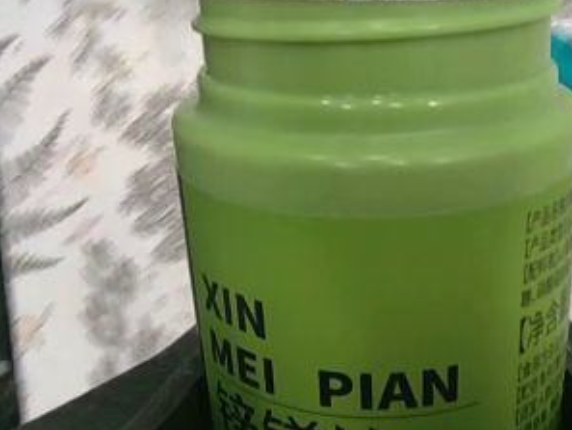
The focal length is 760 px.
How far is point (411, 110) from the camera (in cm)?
7.0
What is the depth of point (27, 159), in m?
0.333
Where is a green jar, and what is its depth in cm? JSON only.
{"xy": [378, 137], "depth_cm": 7.1}
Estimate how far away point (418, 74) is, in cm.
6.9
